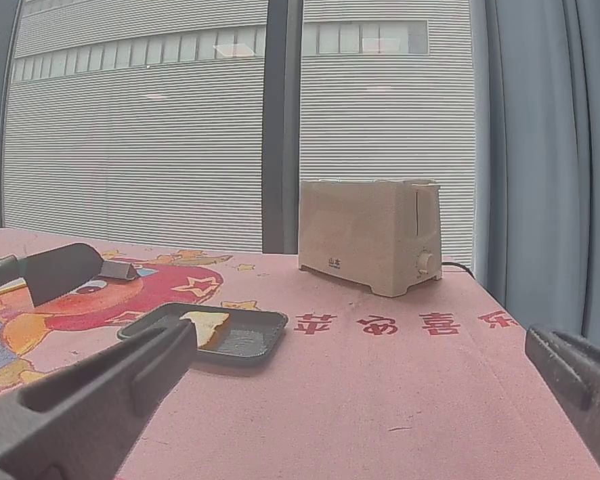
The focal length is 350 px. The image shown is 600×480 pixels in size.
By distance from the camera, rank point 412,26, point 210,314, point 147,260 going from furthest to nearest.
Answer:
point 412,26 > point 147,260 > point 210,314

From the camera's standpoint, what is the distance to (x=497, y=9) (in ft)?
2.185

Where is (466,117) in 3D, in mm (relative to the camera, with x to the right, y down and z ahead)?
(489, -351, 924)

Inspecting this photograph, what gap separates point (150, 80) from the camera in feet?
3.974

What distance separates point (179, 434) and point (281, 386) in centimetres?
9.0

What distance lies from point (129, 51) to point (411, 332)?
1.412 m

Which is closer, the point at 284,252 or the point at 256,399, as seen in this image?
the point at 256,399

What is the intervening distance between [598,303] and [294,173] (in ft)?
3.032

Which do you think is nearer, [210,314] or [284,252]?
[210,314]

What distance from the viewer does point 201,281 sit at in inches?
22.71

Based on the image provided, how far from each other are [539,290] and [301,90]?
0.868 meters

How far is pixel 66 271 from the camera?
485mm

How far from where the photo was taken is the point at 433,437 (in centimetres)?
22.0

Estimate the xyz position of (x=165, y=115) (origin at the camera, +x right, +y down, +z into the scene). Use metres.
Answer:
(-0.504, -0.431, 1.222)

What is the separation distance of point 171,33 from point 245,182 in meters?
0.636

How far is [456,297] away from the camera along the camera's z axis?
1.503 ft

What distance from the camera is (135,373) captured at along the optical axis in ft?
0.286

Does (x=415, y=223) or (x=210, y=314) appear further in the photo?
(x=415, y=223)

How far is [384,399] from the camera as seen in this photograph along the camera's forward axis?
0.268 m

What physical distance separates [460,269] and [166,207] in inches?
41.72

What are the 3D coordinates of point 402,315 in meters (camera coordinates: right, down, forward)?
(0.121, 0.094, 0.423)

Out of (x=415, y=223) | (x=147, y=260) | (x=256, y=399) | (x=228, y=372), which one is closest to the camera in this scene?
(x=256, y=399)

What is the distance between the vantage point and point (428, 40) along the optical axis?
90.0cm
